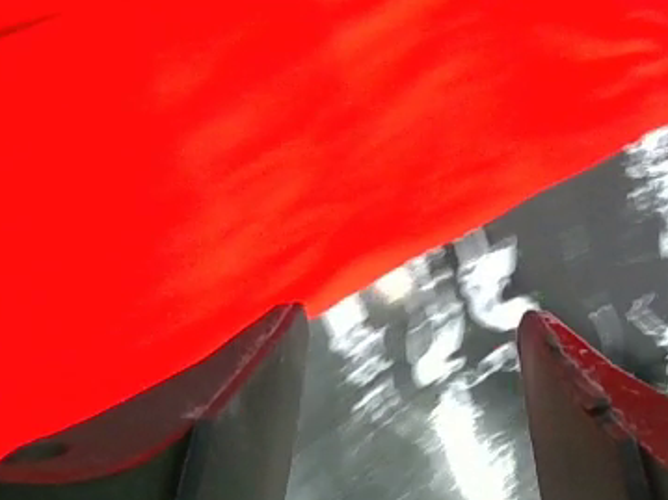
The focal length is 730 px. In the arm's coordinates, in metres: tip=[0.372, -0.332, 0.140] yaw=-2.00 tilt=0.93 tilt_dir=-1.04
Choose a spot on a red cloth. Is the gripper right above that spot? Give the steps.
Red cloth: pixel (185, 54)
Where the gripper would land: (197, 252)
Gap right in the picture ~ -0.002 m
Gap up in the picture ~ 0.064 m
Picture right, in the arm's axes = (cos(yaw), sin(yaw)) = (cos(-2.00), sin(-2.00)) = (-0.416, -0.909)
Picture up, in the arm's axes = (-sin(yaw), cos(yaw)) = (0.909, -0.416)
Move = gap right * picture right + gap up * picture up = -0.002 * (-0.416, -0.909) + 0.064 * (0.909, -0.416) = (0.059, -0.025) m
New position = tip + move = (0.372, -0.332) + (0.059, -0.025) = (0.431, -0.357) m
Length of the move = sqrt(0.059**2 + (-0.025)**2) = 0.064 m
Lined up (within 0.02 m)? 0.064 >= 0.02, so no
